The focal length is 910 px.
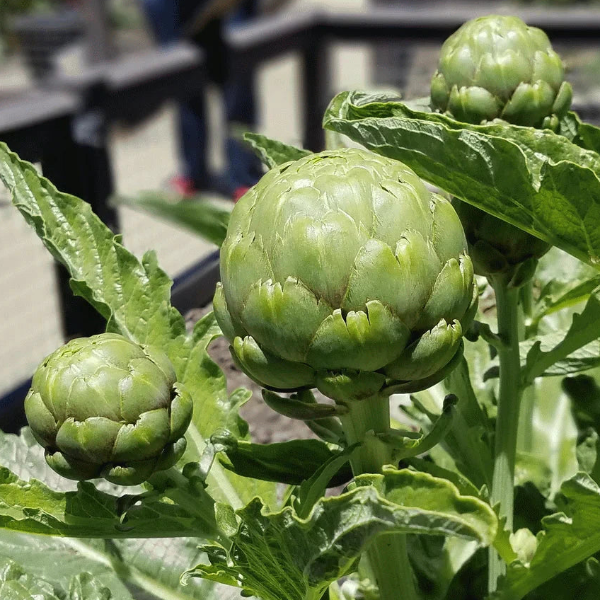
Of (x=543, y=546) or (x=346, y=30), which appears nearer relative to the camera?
(x=543, y=546)

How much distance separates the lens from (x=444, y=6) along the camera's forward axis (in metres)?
3.42

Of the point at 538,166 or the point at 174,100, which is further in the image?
the point at 174,100

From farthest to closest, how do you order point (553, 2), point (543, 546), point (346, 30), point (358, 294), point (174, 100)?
point (553, 2) > point (346, 30) > point (174, 100) > point (543, 546) > point (358, 294)

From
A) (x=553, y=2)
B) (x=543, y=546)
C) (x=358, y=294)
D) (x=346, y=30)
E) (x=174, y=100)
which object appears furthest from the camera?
(x=553, y=2)

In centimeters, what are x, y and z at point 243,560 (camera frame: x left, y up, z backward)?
(2, -11, -40)

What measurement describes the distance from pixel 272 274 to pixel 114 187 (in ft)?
3.18

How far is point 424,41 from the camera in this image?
196cm

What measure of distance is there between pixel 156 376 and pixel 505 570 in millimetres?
220

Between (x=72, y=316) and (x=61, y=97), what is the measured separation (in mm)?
278

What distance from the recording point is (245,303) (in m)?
0.35

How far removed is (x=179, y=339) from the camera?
485mm

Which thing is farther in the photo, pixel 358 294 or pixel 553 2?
pixel 553 2

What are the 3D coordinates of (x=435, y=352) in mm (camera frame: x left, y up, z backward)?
(-52, -20, -351)

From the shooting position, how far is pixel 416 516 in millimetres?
327

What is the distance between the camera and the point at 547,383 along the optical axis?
74 centimetres

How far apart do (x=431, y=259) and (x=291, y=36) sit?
1.69 meters

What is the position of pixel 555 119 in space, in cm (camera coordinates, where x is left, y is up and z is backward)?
(-13, 9, -48)

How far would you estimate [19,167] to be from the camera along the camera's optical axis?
19.0 inches

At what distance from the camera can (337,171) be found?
13.5 inches

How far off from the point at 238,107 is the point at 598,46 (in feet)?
2.73

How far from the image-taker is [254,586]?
41cm

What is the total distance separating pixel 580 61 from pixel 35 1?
10.6 ft
